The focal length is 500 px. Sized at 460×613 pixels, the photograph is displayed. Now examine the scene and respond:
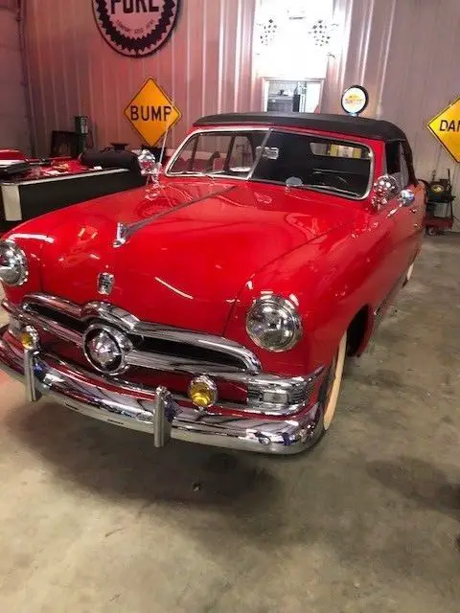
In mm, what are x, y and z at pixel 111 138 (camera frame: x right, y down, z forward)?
(-2001, -2844, 8445)

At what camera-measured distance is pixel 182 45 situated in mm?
7395

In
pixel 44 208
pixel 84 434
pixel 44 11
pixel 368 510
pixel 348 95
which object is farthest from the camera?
pixel 44 11

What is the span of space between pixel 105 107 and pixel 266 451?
7905 mm

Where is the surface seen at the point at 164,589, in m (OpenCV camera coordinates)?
(-0.21, 0.92, 1.63)

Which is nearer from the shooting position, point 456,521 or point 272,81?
point 456,521

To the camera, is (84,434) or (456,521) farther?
(84,434)

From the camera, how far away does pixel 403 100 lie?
664cm

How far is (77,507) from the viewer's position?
196cm

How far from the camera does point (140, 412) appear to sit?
6.07 feet

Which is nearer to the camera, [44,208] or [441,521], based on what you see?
[441,521]

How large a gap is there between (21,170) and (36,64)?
534 cm

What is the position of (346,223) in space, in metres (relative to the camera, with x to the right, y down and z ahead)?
(0.55, -0.39, 2.35)

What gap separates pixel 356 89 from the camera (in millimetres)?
6371

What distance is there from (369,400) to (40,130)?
27.8 feet

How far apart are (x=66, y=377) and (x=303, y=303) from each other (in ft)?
3.31

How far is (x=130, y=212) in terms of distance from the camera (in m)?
2.34

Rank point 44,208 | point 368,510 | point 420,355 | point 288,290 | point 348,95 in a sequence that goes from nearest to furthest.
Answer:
point 288,290
point 368,510
point 420,355
point 44,208
point 348,95

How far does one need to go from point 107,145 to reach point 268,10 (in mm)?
3407

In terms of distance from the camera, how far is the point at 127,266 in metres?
1.87

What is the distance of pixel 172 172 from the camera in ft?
10.7

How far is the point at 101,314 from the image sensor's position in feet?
6.05

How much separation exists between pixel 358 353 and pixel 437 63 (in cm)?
541
